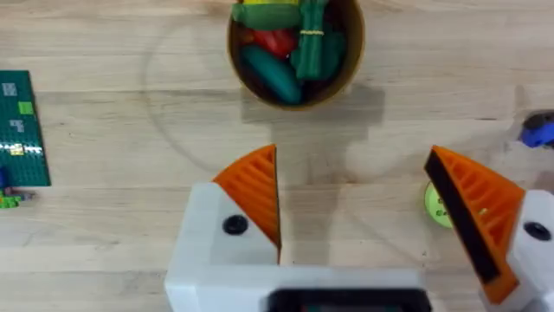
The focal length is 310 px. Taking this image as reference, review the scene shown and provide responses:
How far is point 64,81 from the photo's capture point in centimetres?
41.5

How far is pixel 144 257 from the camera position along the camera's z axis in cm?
48.6

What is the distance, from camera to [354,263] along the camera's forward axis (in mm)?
492

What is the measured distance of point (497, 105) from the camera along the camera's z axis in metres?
0.427

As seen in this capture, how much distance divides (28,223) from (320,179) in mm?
439

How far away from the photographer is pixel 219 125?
0.432 m

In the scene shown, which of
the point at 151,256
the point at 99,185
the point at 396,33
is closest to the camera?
the point at 396,33

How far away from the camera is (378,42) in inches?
15.92

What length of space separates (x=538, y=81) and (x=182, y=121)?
48.0 cm

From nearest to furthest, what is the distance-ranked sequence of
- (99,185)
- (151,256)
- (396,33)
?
(396,33)
(99,185)
(151,256)

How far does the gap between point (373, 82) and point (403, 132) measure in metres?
0.082

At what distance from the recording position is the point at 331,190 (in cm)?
45.9

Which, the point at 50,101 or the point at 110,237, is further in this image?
the point at 110,237

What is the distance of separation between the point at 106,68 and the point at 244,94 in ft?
0.600

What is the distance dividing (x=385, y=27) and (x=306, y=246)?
325 mm

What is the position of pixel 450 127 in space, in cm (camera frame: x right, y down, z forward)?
(24.3, -4.3, 43.5)

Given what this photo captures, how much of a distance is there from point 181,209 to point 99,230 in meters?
0.131

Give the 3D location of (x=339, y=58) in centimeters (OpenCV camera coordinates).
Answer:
(7.2, -11.2, 35.0)

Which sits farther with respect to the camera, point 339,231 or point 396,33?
point 339,231

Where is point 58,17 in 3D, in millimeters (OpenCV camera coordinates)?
(-271, -177, 395)

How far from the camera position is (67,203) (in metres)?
0.461

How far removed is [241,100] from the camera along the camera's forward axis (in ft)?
1.388
